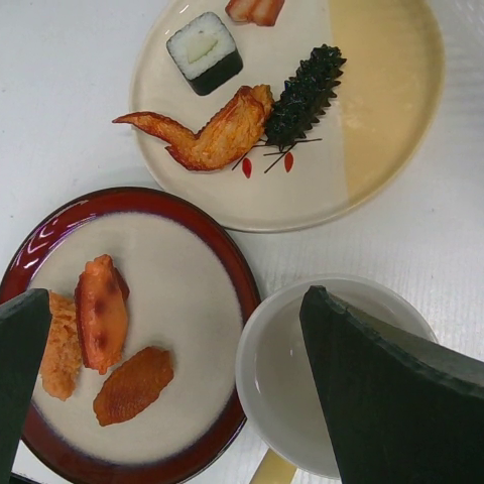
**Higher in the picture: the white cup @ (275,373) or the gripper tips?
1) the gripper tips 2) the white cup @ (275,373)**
1)

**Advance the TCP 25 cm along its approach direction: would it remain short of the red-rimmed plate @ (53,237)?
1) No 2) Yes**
1)

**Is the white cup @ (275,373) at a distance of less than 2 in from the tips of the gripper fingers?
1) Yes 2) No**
2)

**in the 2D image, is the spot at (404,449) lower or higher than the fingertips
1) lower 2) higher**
1)

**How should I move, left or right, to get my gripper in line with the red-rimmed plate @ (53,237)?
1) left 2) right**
1)

